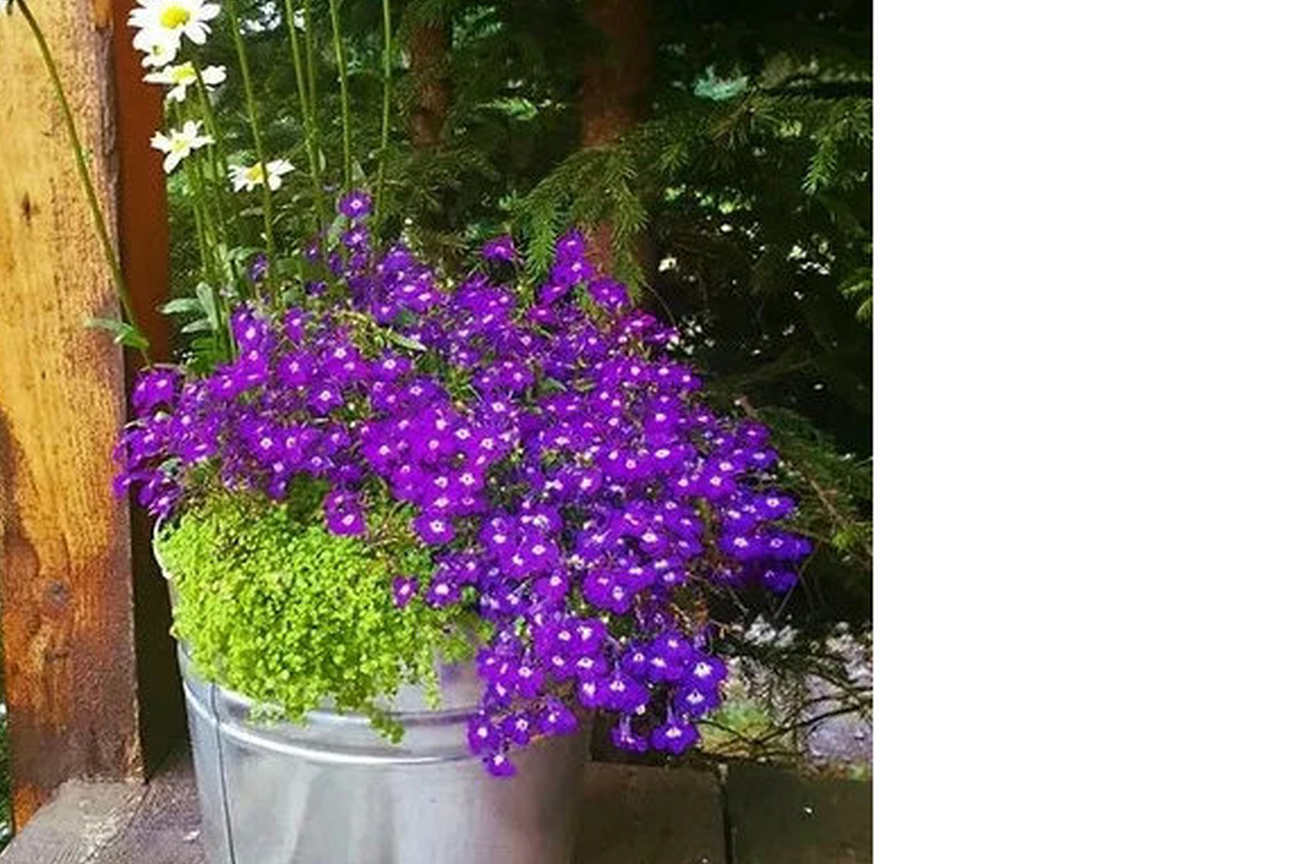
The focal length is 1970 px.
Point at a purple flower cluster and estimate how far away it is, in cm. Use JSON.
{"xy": [496, 473], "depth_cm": 134.7}
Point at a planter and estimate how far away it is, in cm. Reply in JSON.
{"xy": [376, 806], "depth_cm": 135.0}
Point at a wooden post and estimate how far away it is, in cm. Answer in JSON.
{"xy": [55, 286], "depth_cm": 155.6}
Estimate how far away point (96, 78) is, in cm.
152.0
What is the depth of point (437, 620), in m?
1.31
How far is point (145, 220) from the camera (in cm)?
157.9
